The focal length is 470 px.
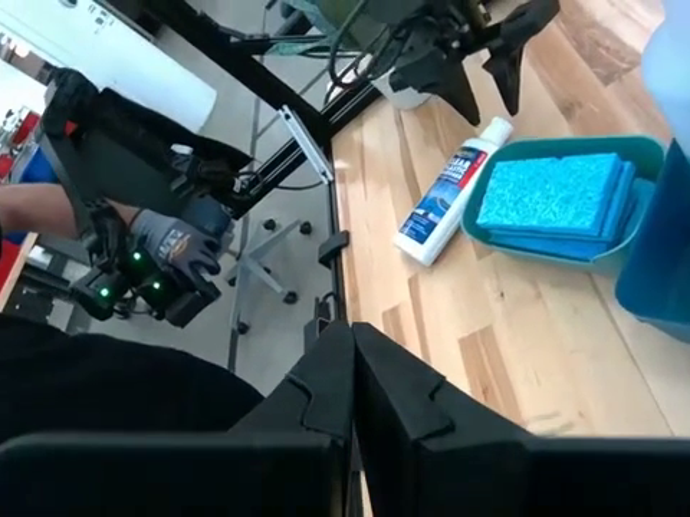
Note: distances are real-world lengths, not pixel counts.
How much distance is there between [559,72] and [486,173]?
6.89 inches

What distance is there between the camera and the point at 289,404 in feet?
0.215

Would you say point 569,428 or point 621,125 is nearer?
point 569,428

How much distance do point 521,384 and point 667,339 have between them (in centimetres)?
11.1

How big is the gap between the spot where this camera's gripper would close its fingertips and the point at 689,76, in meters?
0.249

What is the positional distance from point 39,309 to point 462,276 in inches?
147.73

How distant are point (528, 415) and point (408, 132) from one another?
0.429m

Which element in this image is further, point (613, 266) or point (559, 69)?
point (559, 69)

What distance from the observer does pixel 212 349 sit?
2616 mm

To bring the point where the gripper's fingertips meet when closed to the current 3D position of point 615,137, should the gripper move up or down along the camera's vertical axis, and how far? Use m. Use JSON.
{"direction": "up", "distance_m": 0.113}

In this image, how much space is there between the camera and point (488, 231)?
1.469 feet

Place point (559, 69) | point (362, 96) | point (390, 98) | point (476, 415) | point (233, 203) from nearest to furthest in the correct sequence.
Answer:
point (476, 415) → point (559, 69) → point (390, 98) → point (362, 96) → point (233, 203)

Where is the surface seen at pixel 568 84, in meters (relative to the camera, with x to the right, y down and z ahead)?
(0.239, -0.187, 0.521)

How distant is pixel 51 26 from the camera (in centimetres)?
375.0

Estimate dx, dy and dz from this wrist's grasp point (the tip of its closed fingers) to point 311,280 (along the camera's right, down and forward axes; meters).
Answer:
(-0.163, 0.085, 2.076)

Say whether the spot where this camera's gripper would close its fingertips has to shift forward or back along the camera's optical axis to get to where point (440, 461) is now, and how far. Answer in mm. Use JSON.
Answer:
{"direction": "back", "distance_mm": 56}

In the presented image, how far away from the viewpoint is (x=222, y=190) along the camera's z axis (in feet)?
3.043

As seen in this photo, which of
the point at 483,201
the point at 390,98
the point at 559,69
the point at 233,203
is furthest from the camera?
the point at 233,203

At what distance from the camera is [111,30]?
4.048m

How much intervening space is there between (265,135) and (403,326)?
3.060 m

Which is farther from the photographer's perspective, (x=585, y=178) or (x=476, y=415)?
(x=585, y=178)

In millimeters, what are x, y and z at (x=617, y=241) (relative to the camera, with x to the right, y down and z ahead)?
(207, -13, 373)

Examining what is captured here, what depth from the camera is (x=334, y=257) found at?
0.679m

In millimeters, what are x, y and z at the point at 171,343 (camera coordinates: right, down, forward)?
(-1162, 573, 3048)

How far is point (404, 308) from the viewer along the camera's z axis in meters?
0.543

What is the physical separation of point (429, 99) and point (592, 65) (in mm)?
228

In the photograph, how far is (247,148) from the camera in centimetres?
351.0
